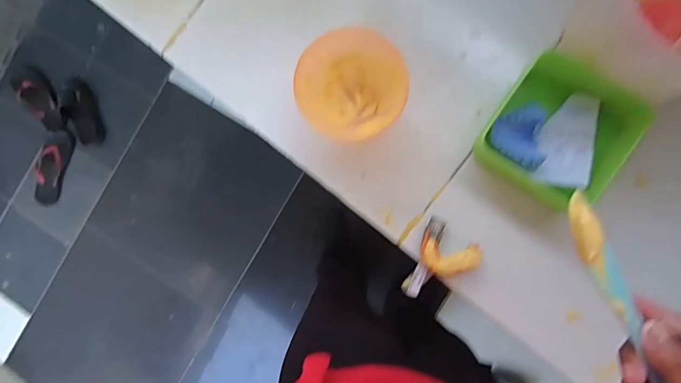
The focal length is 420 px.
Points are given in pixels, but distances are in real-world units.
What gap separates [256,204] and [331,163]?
1.121m

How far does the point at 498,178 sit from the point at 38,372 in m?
1.886

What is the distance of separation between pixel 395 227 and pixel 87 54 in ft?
4.683

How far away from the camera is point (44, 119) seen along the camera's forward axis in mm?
1456

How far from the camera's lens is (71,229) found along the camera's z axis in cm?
149.3

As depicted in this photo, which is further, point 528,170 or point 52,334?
point 52,334

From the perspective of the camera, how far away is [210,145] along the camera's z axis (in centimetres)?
148.0

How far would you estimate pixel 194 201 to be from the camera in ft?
5.147

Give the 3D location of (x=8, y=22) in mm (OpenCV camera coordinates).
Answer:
(-1175, -598, 1483)

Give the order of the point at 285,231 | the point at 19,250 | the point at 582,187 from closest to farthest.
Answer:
1. the point at 582,187
2. the point at 285,231
3. the point at 19,250

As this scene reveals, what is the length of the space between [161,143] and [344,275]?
2.665 feet

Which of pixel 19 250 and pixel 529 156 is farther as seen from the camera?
pixel 19 250

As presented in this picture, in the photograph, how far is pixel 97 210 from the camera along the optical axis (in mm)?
1485

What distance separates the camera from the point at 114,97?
144.8 cm

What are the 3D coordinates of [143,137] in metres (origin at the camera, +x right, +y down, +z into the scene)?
(-0.689, -0.190, 1.464)

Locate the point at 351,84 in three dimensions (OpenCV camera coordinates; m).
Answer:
(0.013, -0.131, 0.510)

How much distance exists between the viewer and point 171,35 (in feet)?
1.852

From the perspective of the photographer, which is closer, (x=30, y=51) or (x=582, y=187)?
(x=582, y=187)

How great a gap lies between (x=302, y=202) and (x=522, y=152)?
973 mm

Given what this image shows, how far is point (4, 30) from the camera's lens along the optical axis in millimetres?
1490

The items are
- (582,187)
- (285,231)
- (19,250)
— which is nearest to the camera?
(582,187)

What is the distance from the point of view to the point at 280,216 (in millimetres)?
1385

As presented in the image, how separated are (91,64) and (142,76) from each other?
0.208 m
